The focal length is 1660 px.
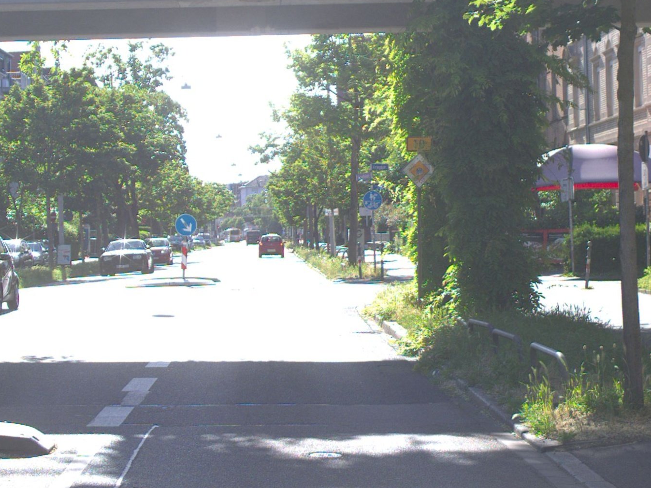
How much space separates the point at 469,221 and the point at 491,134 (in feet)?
3.90

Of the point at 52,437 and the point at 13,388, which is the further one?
the point at 13,388

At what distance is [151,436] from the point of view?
12.5 m

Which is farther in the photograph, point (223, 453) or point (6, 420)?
point (6, 420)

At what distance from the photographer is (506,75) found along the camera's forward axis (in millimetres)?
21318

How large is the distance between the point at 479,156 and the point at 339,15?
5.49m

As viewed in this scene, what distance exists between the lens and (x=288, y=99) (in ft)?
173

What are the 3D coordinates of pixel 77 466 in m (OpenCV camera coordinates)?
(-1.63, 1.46, 10.91)

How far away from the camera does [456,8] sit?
21623 mm

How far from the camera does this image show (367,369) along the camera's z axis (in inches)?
738

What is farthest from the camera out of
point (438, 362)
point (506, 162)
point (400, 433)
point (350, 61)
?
point (350, 61)

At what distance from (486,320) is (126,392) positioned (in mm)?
5562

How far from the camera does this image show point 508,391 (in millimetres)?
14577

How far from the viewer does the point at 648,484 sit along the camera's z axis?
31.9ft

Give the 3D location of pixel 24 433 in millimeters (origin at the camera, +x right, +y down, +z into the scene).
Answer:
(-2100, 1317, 11553)

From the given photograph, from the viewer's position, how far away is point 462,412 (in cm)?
1397

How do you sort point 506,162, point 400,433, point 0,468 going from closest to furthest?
point 0,468 → point 400,433 → point 506,162

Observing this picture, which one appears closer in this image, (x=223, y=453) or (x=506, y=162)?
(x=223, y=453)

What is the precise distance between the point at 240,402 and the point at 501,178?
7.59m

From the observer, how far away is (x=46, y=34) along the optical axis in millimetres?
25924

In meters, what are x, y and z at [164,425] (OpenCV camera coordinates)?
(-1.29, 1.45, 13.24)

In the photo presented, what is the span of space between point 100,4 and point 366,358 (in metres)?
6.24

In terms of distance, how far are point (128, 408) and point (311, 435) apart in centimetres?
243
